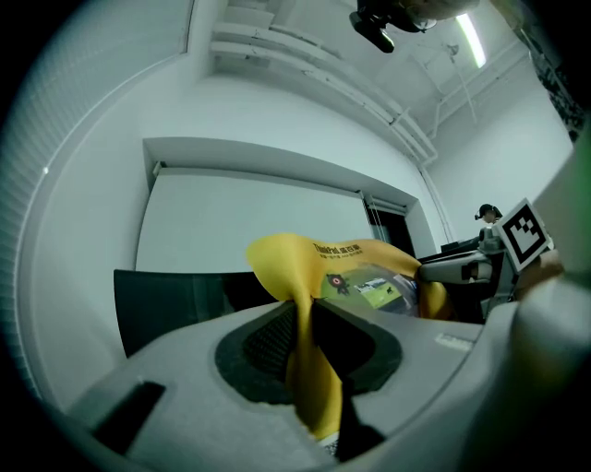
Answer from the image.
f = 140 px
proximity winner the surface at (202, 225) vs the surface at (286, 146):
The surface at (202, 225).
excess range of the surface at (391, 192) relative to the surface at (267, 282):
34.8 inches.
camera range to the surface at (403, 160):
58.5 inches.
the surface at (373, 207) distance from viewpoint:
40.6 inches.
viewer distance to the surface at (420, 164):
70.6 inches.
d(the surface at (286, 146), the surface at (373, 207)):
32.2 inches.
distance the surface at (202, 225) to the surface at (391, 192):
51.6 inches.
